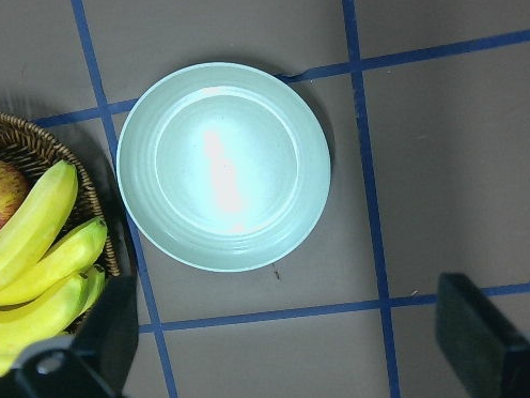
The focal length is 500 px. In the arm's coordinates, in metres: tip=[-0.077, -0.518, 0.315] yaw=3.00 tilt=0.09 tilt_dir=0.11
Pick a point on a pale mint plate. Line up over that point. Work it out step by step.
Pale mint plate: pixel (223, 156)
Where the gripper would land: (298, 130)
Offset right in the picture ~ -0.070 m
Offset up in the picture ~ -0.026 m
Picture right, in the arm's axes = (cos(yaw), sin(yaw)) = (cos(3.00), sin(3.00)) = (-0.990, 0.141)
Picture up, in the arm's axes = (-sin(yaw), cos(yaw)) = (-0.141, -0.990)
Move = offset right * picture right + offset up * picture up = -0.070 * (-0.990, 0.141) + (-0.026) * (-0.141, -0.990) = (0.073, 0.016) m
Target = tip + move = (-0.077, -0.518) + (0.073, 0.016) = (-0.004, -0.502) m
Distance to move = sqrt(0.073**2 + 0.016**2) = 0.075 m
Lined up already (within 0.02 m)? 0.075 >= 0.02, so no
